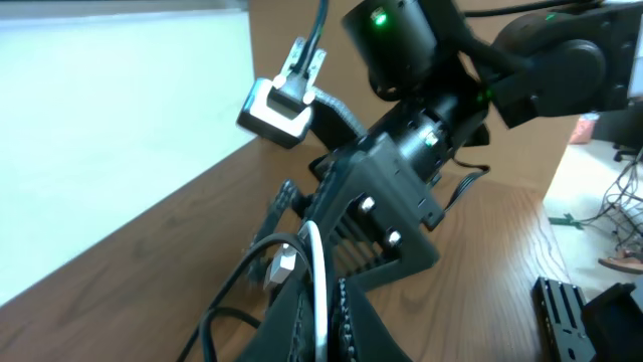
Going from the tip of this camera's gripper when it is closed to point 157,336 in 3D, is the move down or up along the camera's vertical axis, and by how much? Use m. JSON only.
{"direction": "down", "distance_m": 0.175}

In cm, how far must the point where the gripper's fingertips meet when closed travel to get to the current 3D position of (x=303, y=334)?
2.1

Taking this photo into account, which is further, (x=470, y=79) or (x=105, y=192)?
(x=105, y=192)

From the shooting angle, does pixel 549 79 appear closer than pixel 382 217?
No

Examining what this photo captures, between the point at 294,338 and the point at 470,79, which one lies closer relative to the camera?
the point at 294,338

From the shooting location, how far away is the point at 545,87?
194mm

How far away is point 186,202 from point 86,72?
30.7 centimetres

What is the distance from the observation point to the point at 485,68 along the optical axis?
209 millimetres

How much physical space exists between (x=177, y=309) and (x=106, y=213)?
0.252 m

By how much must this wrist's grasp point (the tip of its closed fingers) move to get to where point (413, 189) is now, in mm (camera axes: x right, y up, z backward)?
(45, 30, -66)

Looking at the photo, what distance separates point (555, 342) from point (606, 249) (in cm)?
228.7

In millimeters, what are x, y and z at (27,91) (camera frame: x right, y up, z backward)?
(-407, 124, -443)

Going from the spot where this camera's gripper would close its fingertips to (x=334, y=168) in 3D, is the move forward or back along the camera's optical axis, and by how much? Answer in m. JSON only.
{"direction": "forward", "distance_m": 0.065}

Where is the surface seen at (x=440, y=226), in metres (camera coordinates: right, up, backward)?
(0.245, -0.094, -0.682)

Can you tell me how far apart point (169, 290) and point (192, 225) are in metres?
0.163

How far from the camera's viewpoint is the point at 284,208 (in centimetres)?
25.4

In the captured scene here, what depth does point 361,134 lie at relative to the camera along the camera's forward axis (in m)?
0.201

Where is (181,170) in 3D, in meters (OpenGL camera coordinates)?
(-0.329, 0.026, -0.752)

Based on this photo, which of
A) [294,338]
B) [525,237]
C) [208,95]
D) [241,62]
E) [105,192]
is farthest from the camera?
[241,62]

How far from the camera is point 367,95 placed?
2.837 ft

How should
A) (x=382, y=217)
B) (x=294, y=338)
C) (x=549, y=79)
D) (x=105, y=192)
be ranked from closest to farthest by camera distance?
(x=294, y=338)
(x=382, y=217)
(x=549, y=79)
(x=105, y=192)

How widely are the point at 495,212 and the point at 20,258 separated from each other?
879 mm

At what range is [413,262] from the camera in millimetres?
155

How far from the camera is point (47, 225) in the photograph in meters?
0.501

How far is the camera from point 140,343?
1.399 ft

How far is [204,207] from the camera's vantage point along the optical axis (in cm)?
69.8

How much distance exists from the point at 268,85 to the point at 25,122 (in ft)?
1.515
